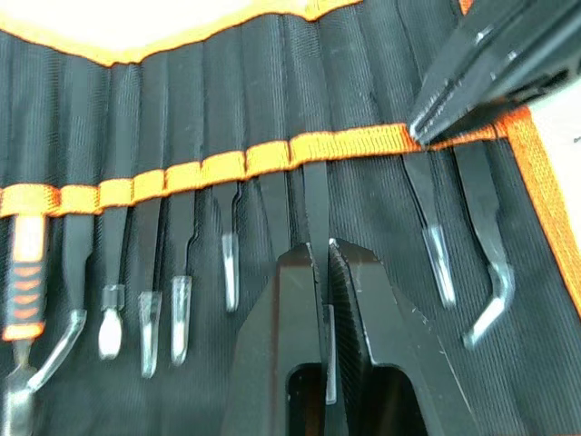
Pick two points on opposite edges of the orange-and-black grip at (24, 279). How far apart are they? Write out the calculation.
Physical span ≈ 3.9 cm
Endpoints: (23, 338), (27, 215)
Span in the image = √((27 - 23)² + (338 - 215)²) = 123 px
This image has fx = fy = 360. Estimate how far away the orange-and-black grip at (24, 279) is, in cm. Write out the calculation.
Depth = focal length × physical span / span in the image = 360 × 3.9 / 123 = 11.4 cm
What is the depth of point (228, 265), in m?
0.113
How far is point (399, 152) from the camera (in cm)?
11.2
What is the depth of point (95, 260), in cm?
12.4
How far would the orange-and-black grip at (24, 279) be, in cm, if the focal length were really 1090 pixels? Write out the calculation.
Depth = focal length × physical span / span in the image = 1090 × 3.9 / 123 = 34.6 cm
